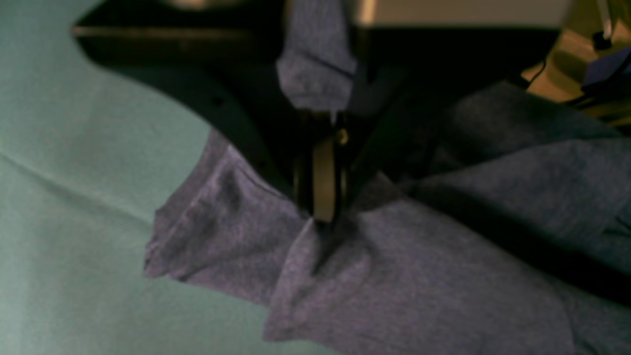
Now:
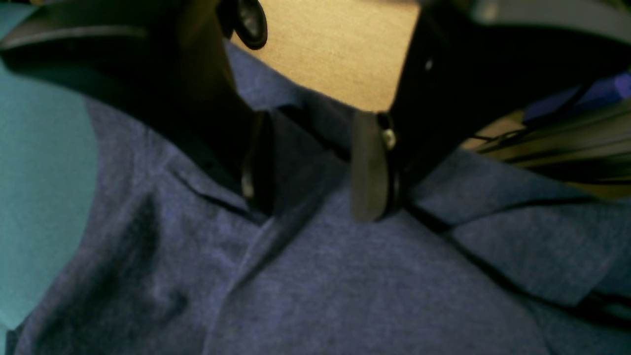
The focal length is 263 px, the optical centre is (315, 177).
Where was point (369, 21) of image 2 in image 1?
out of view
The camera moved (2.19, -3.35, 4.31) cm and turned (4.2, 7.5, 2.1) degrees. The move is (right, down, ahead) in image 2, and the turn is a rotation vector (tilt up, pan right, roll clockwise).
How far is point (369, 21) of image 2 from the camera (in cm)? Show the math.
Match in image 1: out of view, so can't triangulate
Depth by eye: about 96.4 cm
